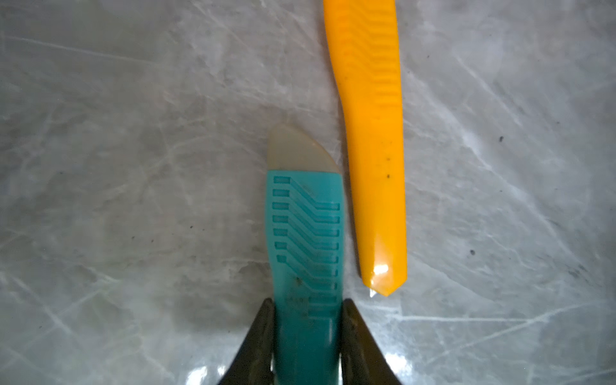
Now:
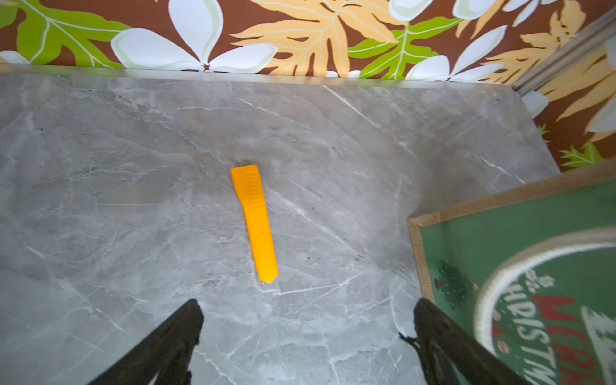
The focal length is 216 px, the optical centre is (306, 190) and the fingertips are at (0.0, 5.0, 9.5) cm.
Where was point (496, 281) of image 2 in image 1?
out of view
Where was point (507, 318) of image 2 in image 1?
out of view
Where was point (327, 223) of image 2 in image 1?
[526, 181]
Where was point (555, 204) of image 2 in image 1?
out of view
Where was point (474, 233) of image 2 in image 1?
out of view
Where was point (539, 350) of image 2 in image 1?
out of view
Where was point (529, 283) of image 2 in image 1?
out of view
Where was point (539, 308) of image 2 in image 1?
out of view
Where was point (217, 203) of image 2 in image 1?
[283, 85]
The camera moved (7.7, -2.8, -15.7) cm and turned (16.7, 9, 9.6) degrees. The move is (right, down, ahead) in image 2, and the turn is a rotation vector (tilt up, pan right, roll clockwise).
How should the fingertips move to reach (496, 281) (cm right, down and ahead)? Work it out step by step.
Match in image 1: out of view, so can't triangulate
Depth by eye ≈ 17.9 cm
Right of the camera ≈ 15.8 cm
Down from the camera ≈ 7.1 cm
From the fingertips = (right, down, depth) - fingertips = (15.8, 7.1, 17.9) - (0.0, 5.0, 9.5) = (15.8, 2.1, 8.4) cm
Between the fingers? no
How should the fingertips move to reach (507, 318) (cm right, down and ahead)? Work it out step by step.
Match in image 1: out of view, so can't triangulate
Depth by eye ≈ 21.0 cm
Right of the camera ≈ 19.7 cm
Down from the camera ≈ 11.7 cm
From the fingertips = (right, down, depth) - fingertips = (19.7, 11.7, 21.0) - (0.0, 5.0, 9.5) = (19.7, 6.7, 11.5) cm
Between the fingers? no
